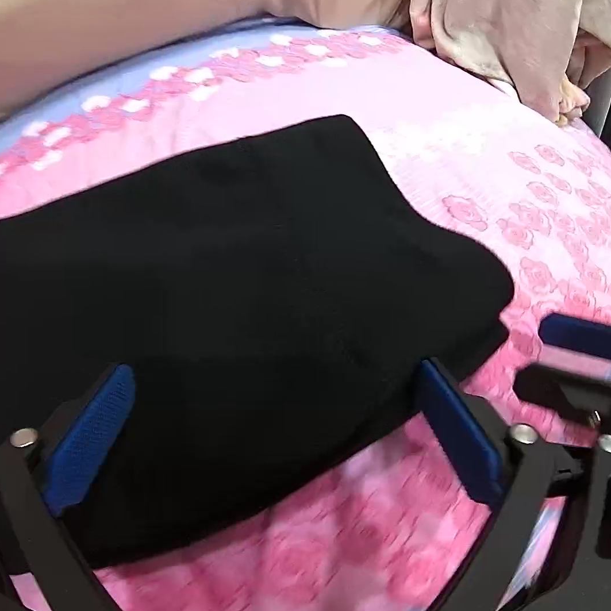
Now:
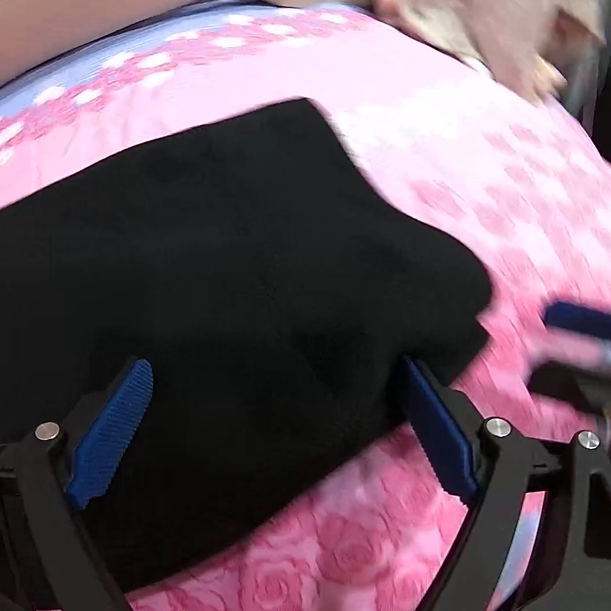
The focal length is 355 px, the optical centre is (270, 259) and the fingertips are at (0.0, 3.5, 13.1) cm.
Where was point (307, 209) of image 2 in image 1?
[346, 214]
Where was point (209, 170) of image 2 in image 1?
[252, 178]
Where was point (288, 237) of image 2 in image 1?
[329, 238]
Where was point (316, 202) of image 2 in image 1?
[354, 207]
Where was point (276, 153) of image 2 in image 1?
[320, 164]
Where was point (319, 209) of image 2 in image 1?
[356, 214]
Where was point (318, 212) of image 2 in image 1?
[355, 217]
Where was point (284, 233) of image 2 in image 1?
[325, 234]
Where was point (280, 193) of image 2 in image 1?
[323, 199]
